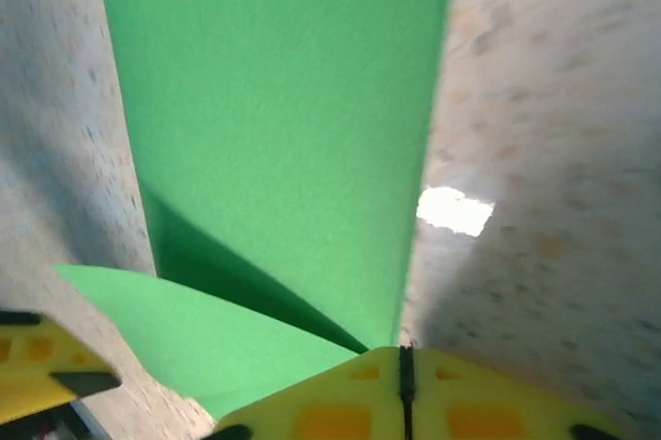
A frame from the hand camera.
TCP to the green paper @ (x=276, y=11) along tool axis - 24 millimeters
left-right and up-down from the gripper's centerline to the green paper @ (x=276, y=11) - left by 24 millimeters / up by 62 millimeters
